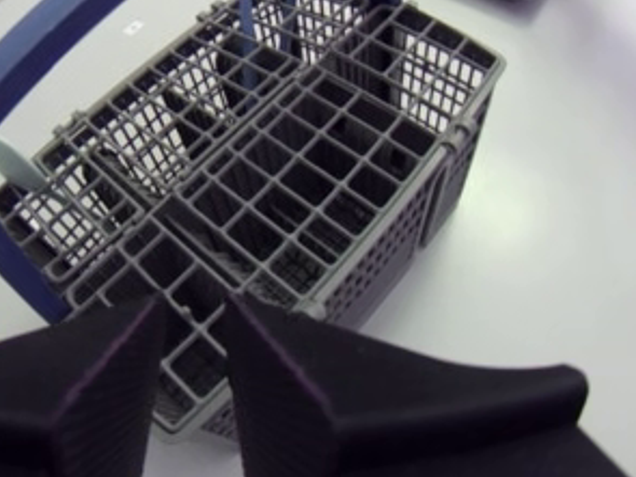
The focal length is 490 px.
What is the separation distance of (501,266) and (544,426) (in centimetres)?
26.2

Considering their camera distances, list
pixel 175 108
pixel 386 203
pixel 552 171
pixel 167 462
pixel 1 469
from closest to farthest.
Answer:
pixel 1 469, pixel 386 203, pixel 175 108, pixel 167 462, pixel 552 171

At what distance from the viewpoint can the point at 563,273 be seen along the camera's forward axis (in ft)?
0.946

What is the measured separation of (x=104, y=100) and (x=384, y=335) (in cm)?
19.8

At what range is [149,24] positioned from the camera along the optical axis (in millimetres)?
428

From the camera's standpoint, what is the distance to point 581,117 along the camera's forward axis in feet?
1.127

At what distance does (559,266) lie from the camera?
29.0 cm

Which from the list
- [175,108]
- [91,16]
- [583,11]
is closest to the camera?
[91,16]

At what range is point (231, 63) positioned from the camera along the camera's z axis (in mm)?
222

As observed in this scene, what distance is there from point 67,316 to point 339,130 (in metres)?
0.133

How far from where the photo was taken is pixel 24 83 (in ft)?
0.325

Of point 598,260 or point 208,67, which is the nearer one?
point 208,67

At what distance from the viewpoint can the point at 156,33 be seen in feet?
1.383

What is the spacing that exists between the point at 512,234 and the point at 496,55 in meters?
0.131

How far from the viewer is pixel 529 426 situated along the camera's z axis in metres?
0.048

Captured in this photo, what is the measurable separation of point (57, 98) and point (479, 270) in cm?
38.1

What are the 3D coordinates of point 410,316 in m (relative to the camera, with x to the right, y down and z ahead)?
(0.056, 0.046, 0.283)

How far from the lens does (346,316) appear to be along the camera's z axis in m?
0.229

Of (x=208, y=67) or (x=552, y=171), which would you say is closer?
(x=208, y=67)

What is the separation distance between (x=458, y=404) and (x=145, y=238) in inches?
6.07

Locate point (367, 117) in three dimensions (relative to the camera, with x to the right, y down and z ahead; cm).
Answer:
(2.2, -5.1, 20.6)

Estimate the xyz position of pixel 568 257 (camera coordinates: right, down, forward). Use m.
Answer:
(0.166, 0.017, 0.292)

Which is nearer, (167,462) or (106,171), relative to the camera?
(106,171)
